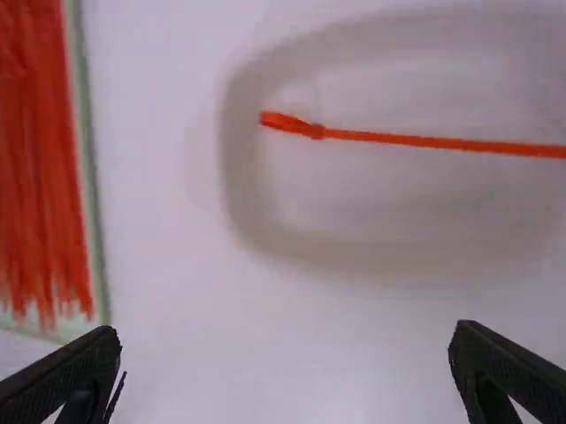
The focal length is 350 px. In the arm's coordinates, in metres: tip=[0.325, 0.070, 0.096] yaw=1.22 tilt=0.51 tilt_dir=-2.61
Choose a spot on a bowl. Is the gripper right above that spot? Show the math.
Bowl: at (371, 213)
Going straight down, the gripper lands at: (373, 244)
Error right in the picture ≈ -0.001 m
Error up in the picture ≈ 0.020 m
Picture right, in the arm's axes = (cos(yaw), sin(yaw)) = (cos(1.22), sin(1.22)) = (0.344, 0.939)
Picture up, in the arm's axes = (-sin(yaw), cos(yaw)) = (-0.939, 0.344)
Move = error right * picture right + error up * picture up = -0.001 * (0.344, 0.939) + 0.020 * (-0.939, 0.344) = (-0.019, 0.006) m
Target = tip + move = (0.325, 0.070) + (-0.019, 0.006) = (0.306, 0.076) m
Length of the move = sqrt((-0.019)^2 + 0.006^2) = 0.01992 m
Lined up (within 0.02 m)? 0.01992 < 0.02, so yes
